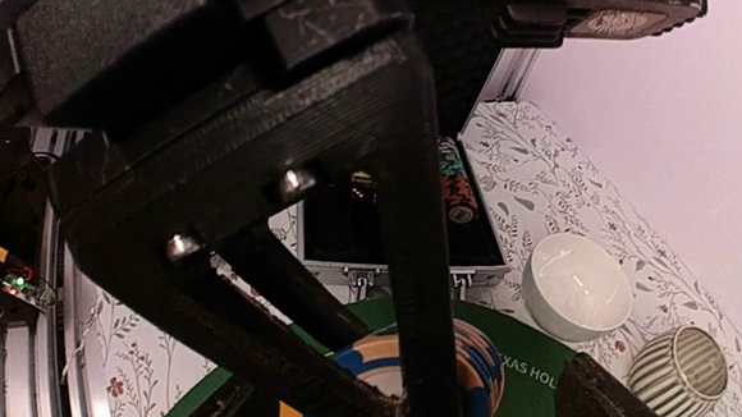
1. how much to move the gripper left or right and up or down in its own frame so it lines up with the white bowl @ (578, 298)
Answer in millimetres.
173mm right, then 220mm down
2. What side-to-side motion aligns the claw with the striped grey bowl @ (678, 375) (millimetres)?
239mm right
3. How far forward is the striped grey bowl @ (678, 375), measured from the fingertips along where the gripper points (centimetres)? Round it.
13cm
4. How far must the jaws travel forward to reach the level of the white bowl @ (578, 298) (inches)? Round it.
10in
